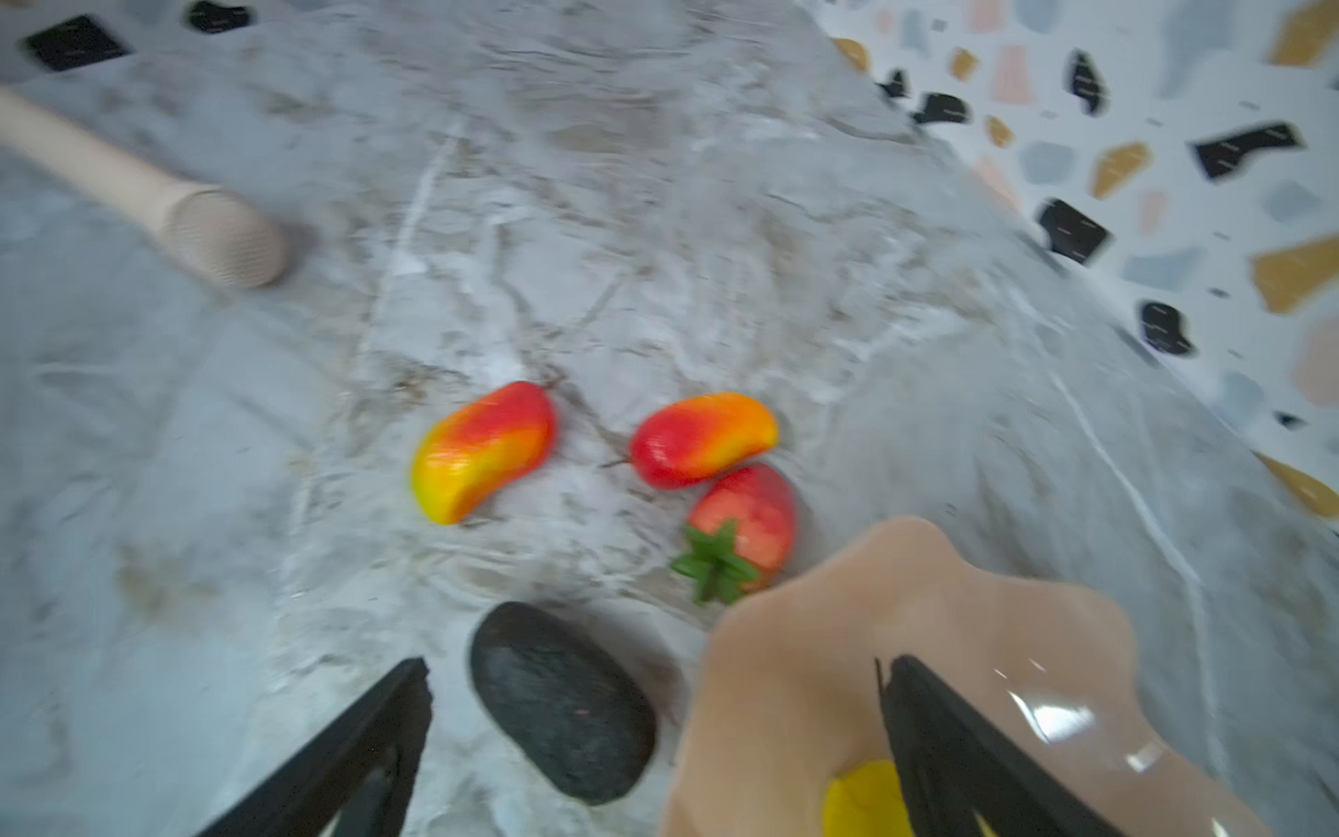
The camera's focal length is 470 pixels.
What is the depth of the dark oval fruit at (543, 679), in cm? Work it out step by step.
Actual size ≈ 9.0 cm
Opposite edges: (484, 618), (637, 778)
Size in pixels = sqrt((637 - 484)^2 + (778 - 618)^2) = 221 px
Depth = focal length * actual size / size in pixels = 470 * 9.0 / 221 = 19.1 cm
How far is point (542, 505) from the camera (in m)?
0.265
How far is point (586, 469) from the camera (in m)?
0.276
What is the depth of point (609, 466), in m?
0.278
